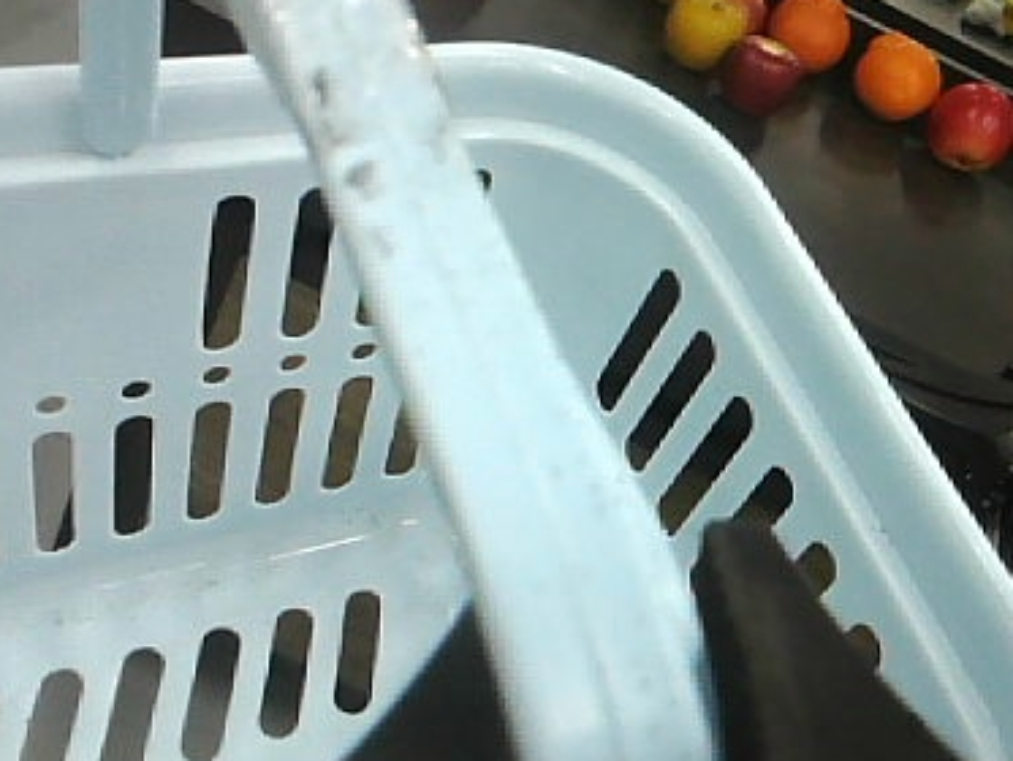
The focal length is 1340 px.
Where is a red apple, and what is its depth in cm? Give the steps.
Pixel: (973, 118)
Endpoints: (972, 82), (972, 169)
Apparent size = 169 - 82 = 87 px
Physical size ≈ 9.3 cm
Depth = focal length × physical size / apparent size = 1340 × 9.3 / 87 = 143.2 cm
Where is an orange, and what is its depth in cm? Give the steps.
Pixel: (900, 77)
Endpoints: (864, 56), (932, 102)
Apparent size = √((932 - 864)² + (102 - 56)²) = 82 px
Physical size ≈ 8.7 cm
Depth = focal length × physical size / apparent size = 1340 × 8.7 / 82 = 142.2 cm
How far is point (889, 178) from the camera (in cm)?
135.9
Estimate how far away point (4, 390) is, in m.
0.27
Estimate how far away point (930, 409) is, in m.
0.44
